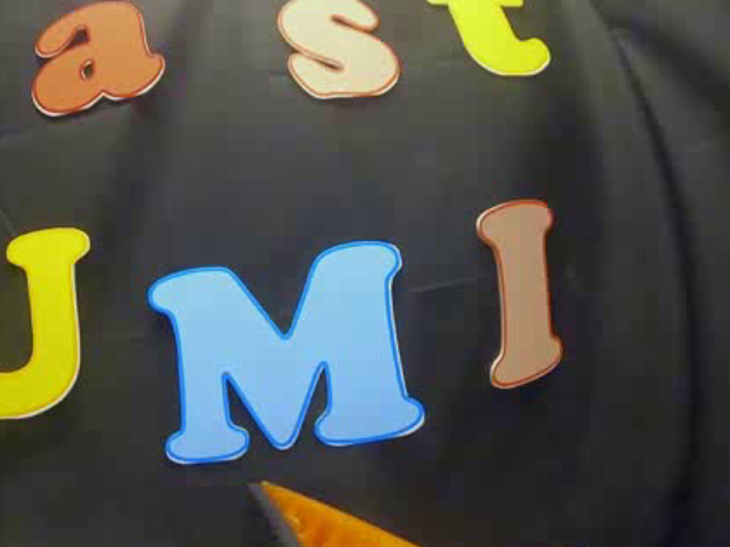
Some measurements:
Looking through the camera, the point at <305, 84> is about seven hundred nineteen millimetres away.
The distance separating the point at <433, 362> and the point at <150, 127> is roughly five hundred ten millimetres.
Ranking the point at <134, 186> and the point at <433, 362> by depth, the farther comes out as the point at <433, 362>.
The vector from the point at <305, 84> to the point at <301, 75> has a length of sixteen millimetres.
From the viewpoint of this photo, the point at <442, 42> is eight hundred four millimetres away.
The camera's distance to the point at <150, 127> comes out to six hundred forty-eight millimetres.
The point at <301, 75> lies at roughly seven hundred nineteen millimetres from the camera.
